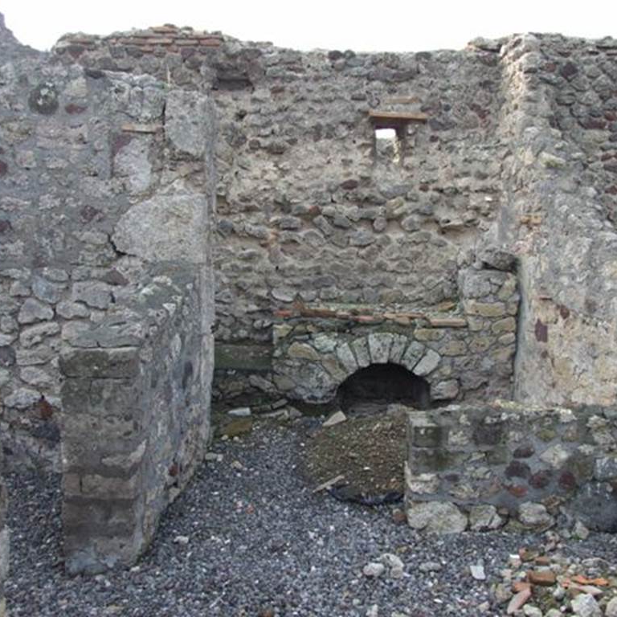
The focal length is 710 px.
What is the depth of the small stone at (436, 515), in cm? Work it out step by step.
Endpoints: (406, 515), (467, 520)
Actual size ≈ 38.4 cm
Size in pixels = √((467 - 406)² + (520 - 515)²) = 61 px
Distance from the camera = focal length × actual size / size in pixels = 710 × 38.4 / 61 = 447.0 cm
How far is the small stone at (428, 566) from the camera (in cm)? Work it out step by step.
Endpoints: (418, 567), (441, 565)
Actual size ≈ 12.8 cm
Size in pixels = √((441 - 418)² + (567 - 565)²) = 23 px
Distance from the camera = focal length × actual size / size in pixels = 710 × 12.8 / 23 = 395.1 cm
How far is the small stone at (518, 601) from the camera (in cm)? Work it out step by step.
Endpoints: (530, 588), (506, 613)
Actual size ≈ 17.5 cm
Size in pixels = √((530 - 506)² + (613 - 588)²) = 35 px
Distance from the camera = focal length × actual size / size in pixels = 710 × 17.5 / 35 = 355.0 cm
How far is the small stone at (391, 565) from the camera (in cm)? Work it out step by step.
Endpoints: (387, 553), (401, 577)
Actual size ≈ 15.6 cm
Size in pixels = √((401 - 387)² + (577 - 553)²) = 28 px
Distance from the camera = focal length × actual size / size in pixels = 710 × 15.6 / 28 = 395.6 cm
